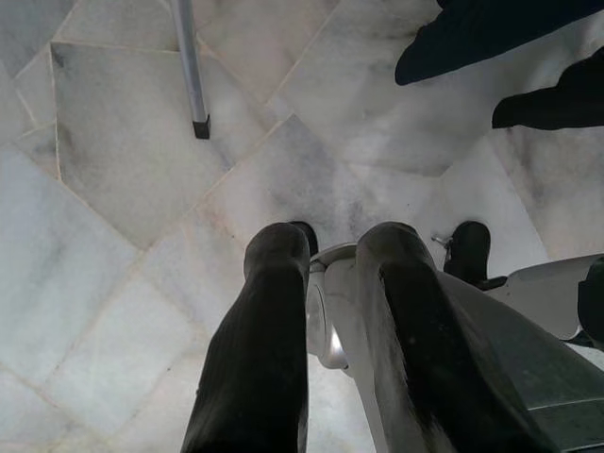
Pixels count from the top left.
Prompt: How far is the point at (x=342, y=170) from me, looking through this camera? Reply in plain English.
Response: The camera is 60.9 centimetres from the point at (x=342, y=170).

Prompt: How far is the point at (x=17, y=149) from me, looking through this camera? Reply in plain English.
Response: The camera is 56.1 centimetres from the point at (x=17, y=149).

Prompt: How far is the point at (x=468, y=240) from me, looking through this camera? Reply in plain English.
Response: The camera is 62.5 centimetres from the point at (x=468, y=240).

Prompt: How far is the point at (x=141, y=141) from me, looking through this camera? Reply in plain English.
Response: The camera is 57.5 centimetres from the point at (x=141, y=141).

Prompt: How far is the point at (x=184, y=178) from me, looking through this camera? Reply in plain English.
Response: The camera is 58.7 centimetres from the point at (x=184, y=178).

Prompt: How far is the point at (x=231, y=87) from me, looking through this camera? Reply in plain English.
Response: The camera is 57.7 centimetres from the point at (x=231, y=87).

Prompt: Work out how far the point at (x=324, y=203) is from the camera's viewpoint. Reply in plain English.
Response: 61.2 centimetres, roughly.

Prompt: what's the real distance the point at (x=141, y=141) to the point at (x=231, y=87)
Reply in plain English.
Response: approx 16.2 centimetres

